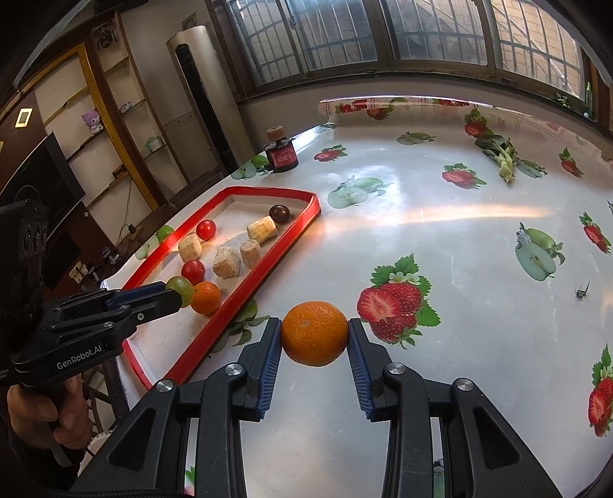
| the surface at [436, 287] compared to the surface at [487, 138], nearer | The surface at [436, 287] |
| depth at the surface at [321, 430] | 14 centimetres |
| less depth (the surface at [169, 208] vs the surface at [197, 395]) | The surface at [197, 395] |
| direct distance the surface at [169, 208]–the surface at [197, 395] | 206 centimetres |
| depth at the surface at [226, 354] | 20 centimetres |
